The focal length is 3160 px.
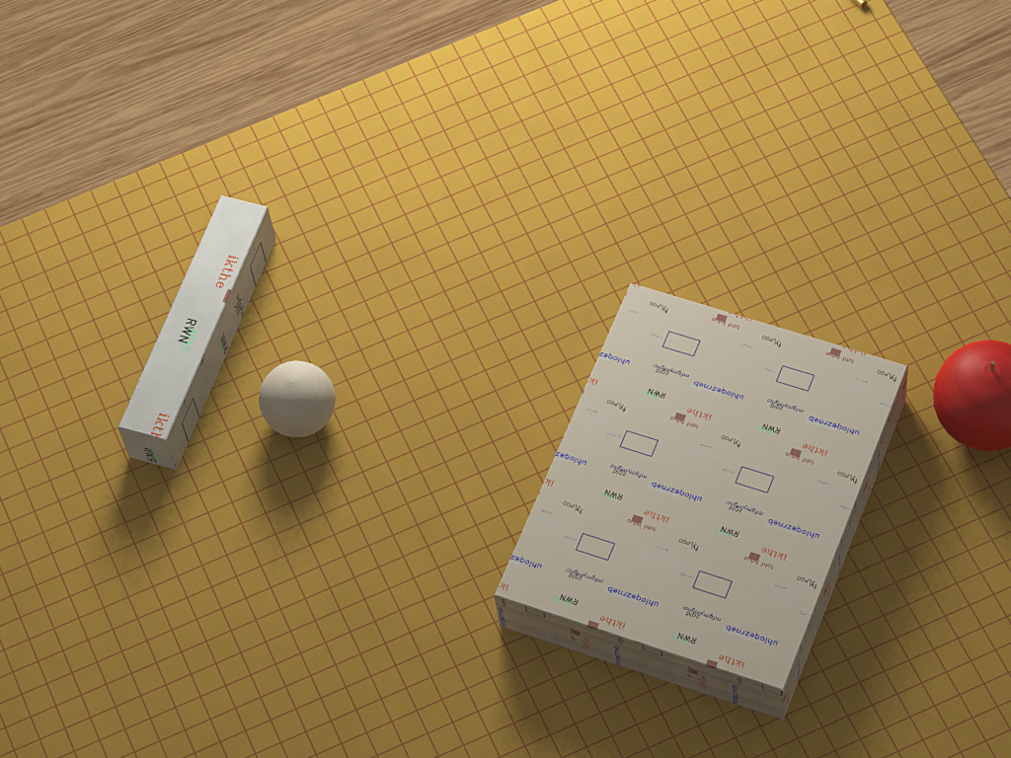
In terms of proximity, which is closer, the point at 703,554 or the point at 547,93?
the point at 703,554

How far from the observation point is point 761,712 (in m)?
2.119

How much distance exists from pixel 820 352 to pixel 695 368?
8.8 cm

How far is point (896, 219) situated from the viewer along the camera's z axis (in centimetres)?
230.4

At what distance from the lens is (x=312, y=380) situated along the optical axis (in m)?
2.216

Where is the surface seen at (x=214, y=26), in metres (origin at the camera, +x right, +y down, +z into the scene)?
(-0.301, -0.366, 3.277)

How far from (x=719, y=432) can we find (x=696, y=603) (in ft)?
0.428

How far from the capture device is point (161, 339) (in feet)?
7.376

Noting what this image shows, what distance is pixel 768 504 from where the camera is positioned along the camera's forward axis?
2142 millimetres

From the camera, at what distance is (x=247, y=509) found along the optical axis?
2227 millimetres

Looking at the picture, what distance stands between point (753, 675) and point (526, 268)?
38.6 cm

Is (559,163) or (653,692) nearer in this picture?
(653,692)

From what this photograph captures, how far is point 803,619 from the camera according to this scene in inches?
82.61

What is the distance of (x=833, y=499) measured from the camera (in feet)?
7.022

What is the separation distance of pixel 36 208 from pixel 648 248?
41.31 inches

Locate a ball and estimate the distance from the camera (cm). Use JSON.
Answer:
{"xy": [296, 399], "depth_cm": 220.9}

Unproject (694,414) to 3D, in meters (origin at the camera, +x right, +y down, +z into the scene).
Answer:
(0.130, 0.024, 2.181)
